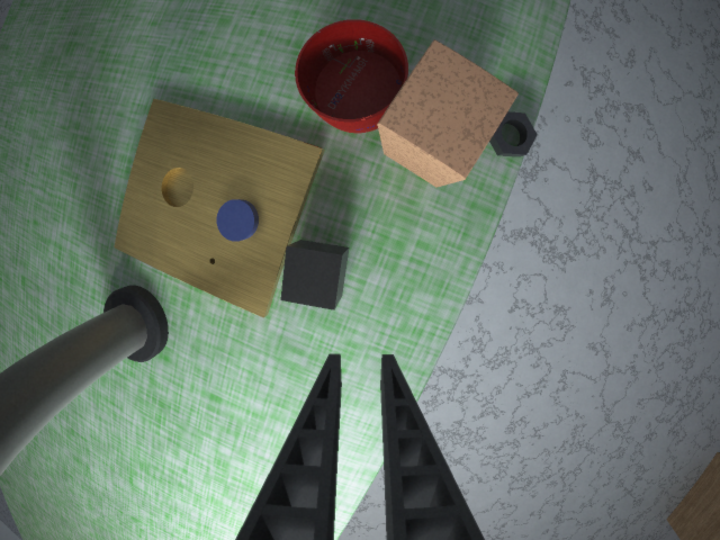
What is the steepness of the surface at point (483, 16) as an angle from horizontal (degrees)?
0°
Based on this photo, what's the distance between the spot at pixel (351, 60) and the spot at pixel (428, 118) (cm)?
17.4 cm
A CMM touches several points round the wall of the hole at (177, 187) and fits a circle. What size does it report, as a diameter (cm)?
4.0 cm
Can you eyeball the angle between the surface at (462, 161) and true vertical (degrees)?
90°
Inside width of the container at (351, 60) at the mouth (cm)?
8.5 cm
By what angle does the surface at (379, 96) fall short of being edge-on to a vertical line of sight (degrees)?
90°
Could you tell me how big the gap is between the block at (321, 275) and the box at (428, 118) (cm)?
9.0 cm
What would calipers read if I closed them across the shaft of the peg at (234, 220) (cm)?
3.9 cm
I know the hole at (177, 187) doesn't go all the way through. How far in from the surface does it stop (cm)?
1.0 cm
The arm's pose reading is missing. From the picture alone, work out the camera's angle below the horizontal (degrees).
78°
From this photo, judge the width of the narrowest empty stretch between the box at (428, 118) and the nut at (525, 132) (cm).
1.4 cm
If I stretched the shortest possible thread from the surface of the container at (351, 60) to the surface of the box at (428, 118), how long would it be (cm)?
0.9 cm
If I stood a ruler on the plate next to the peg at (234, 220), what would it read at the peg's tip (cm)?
1.2 cm
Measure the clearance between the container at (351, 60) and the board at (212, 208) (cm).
2.2 cm
